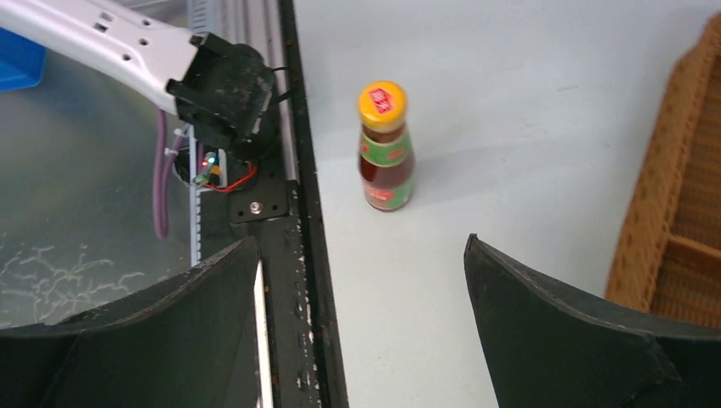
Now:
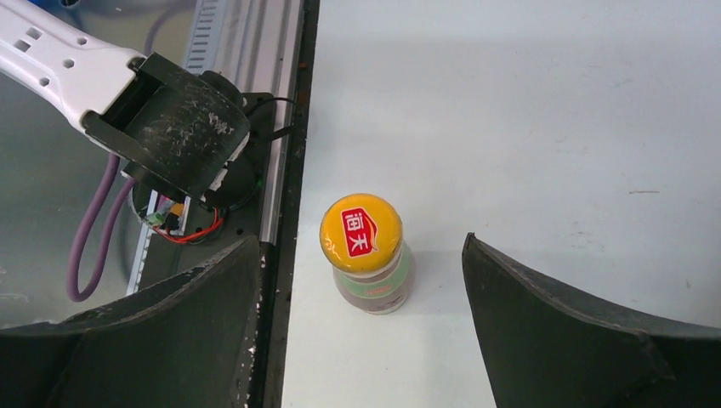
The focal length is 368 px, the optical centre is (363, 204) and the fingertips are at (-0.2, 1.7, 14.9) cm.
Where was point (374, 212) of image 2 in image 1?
[389, 89]
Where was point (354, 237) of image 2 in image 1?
[379, 104]
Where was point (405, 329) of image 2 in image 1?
[416, 222]
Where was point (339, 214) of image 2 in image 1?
[370, 95]
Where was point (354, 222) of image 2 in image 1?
[379, 97]
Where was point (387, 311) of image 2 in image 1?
[399, 207]
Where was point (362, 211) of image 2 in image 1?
[381, 90]
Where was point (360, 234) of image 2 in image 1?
[383, 101]
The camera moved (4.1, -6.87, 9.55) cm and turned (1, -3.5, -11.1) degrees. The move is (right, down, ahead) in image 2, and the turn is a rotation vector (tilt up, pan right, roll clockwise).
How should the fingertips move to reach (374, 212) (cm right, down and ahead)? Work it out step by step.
In image 1: (389, 89)
Lens distortion: small
With the camera's turn undone = (389, 89) rotated by (-1, 3.5, 11.1) degrees = (433, 104)
Disparity in y = 104 − 212 = -108 px
Pixels from centre = 104 − 204 = -100 px
Depth = (focal length × move down − pixels from centre × move ahead) ÷ disparity = (368 × (-6.87) − (-100) × 9.55) ÷ (-108) = (-2528.16 − (-955)) ÷ (-108) = -1573.16 ÷ (-108) = 14.6 cm
Right of the camera = (x − centre x) × depth ÷ focal length = (374 − 363) × 14.6 ÷ 368 = 0.4 cm
Down from the camera = (y − centre y) × depth ÷ focal length = (212 − 204) × 14.6 ÷ 368 = 0.3 cm
Offset = (right, down, depth) − fingertips = (0.4, 0.3, 14.6) − (-0.2, 1.7, 14.9) = (0.6, -1.4, -0.3) cm
Is that point where the fingertips would close? maybe
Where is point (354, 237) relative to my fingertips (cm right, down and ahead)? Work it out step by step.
In image 1: (379, 104)
Lens distortion: small
With the camera's turn undone = (379, 104) rotated by (-1, 3.5, 11.1) degrees = (420, 117)
Disparity in y = 117 − 237 = -120 px
Pixels from centre = 117 − 204 = -87 px
Depth = (focal length × move down − pixels from centre × move ahead) ÷ disparity = (368 × (-6.87) − (-87) × 9.55) ÷ (-120) = (-2528.16 − (-830.85)) ÷ (-120) = -1697.31 ÷ (-120) = 14.1 cm
Right of the camera = (x − centre x) × depth ÷ focal length = (354 − 363) × 14.1 ÷ 368 = -0.3 cm
Down from the camera = (y − centre y) × depth ÷ focal length = (237 − 204) × 14.1 ÷ 368 = 1.3 cm
Offset = (right, down, depth) − fingertips = (-0.3, 1.3, 14.1) − (-0.2, 1.7, 14.9) = (-0.1, -0.4, -0.8) cm
Is that point where the fingertips would close? yes
